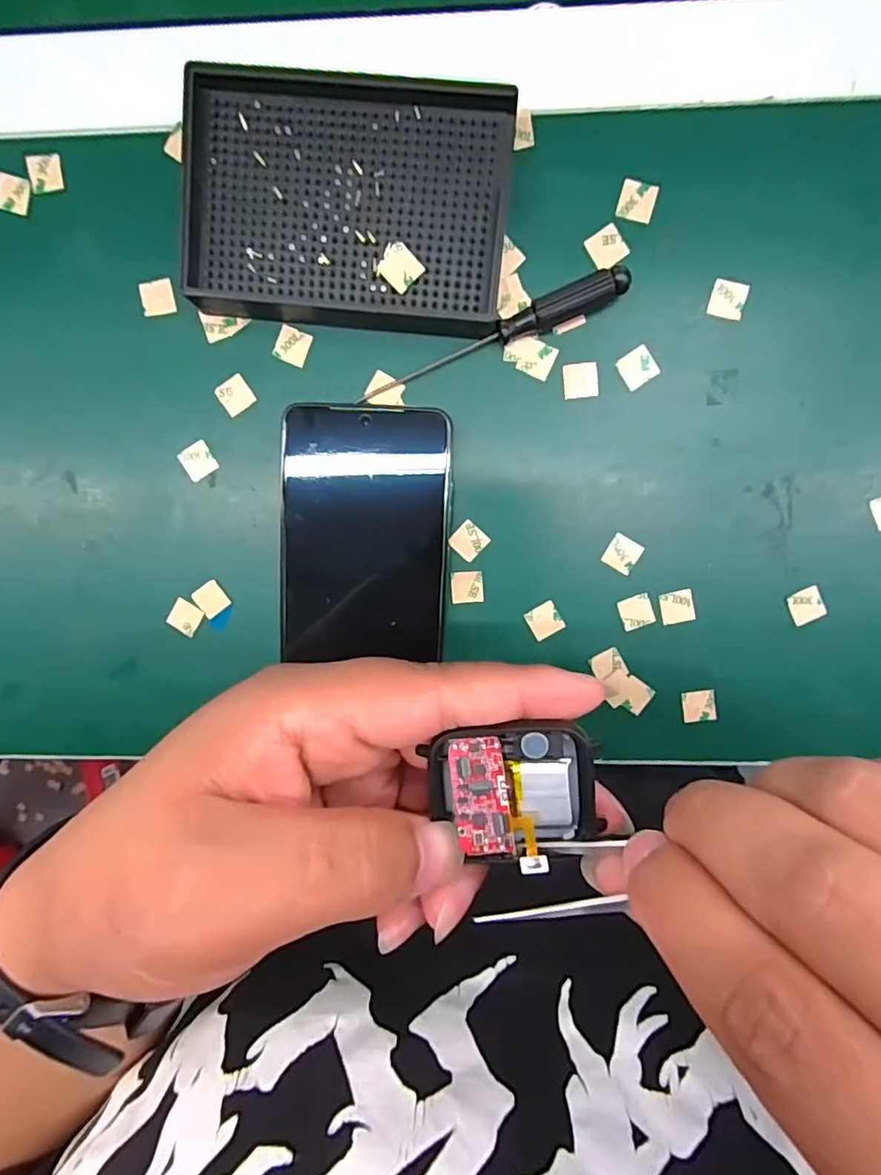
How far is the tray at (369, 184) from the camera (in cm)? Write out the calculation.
Opposite edges: (182, 199), (507, 199)
Actual size across the view ≈ 14.2 cm
Size in pixels = 507 - 182 = 325 px
Focal length ≈ 550 px
Distance from the camera = focal length × actual size / size in pixels = 550 × 14.2 / 325 = 24.0 cm
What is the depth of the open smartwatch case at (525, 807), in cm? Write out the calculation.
Opposite edges: (428, 798), (595, 798)
Actual size across the view ≈ 4.4 cm
Size in pixels = 595 - 428 = 167 px
Distance from the camera = focal length × actual size / size in pixels = 550 × 4.4 / 167 = 14.5 cm
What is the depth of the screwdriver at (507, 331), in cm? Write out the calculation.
Opposite edges: (358, 403), (631, 275)
Actual size across the view ≈ 13.6 cm
Size in pixels = √((631 - 358)² + (403 - 275)²) = 302 px
Distance from the camera = focal length × actual size / size in pixels = 550 × 13.6 / 302 = 24.8 cm
